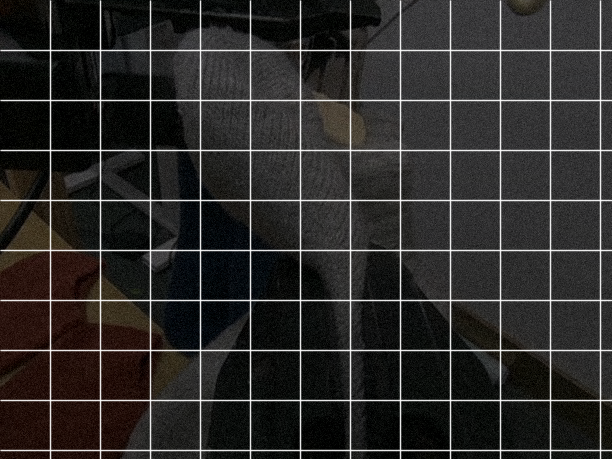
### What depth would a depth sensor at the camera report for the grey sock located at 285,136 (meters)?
0.083 metres.

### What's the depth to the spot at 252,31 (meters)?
0.119 metres.

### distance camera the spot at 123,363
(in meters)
0.335 metres.

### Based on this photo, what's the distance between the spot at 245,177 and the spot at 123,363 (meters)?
0.293 metres.

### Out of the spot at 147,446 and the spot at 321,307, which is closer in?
The spot at 321,307.

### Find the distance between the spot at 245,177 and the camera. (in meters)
0.080 metres.

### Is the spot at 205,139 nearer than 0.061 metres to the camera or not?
No.

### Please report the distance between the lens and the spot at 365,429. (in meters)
0.069 metres.

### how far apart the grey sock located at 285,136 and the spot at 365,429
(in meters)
0.045 metres.

